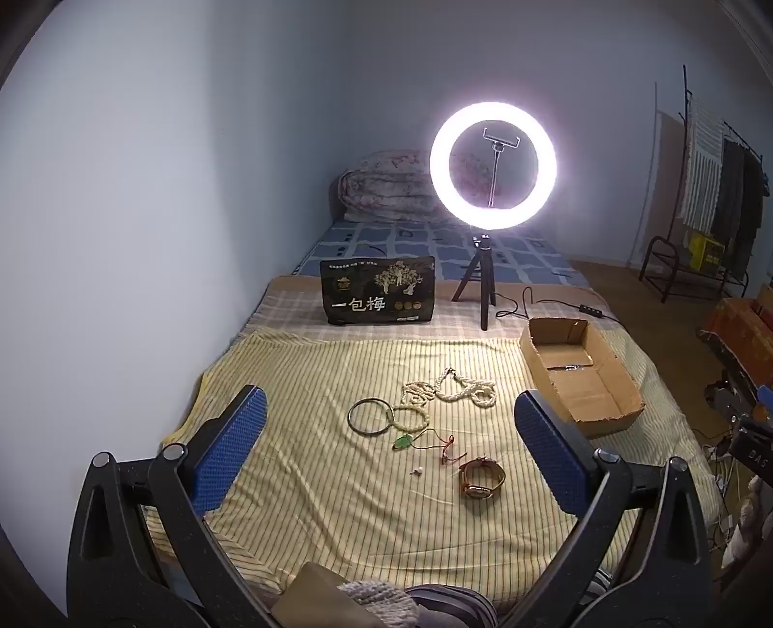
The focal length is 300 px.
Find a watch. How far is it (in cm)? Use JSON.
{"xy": [473, 491], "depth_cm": 32.3}
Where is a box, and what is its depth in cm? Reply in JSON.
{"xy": [589, 387], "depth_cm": 46.1}
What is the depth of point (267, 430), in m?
0.411
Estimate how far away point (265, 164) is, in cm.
68.3
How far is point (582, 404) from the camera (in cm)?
42.8
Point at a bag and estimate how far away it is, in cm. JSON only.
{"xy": [361, 289], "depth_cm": 62.5}
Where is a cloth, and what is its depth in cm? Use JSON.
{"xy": [328, 495], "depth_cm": 32.8}
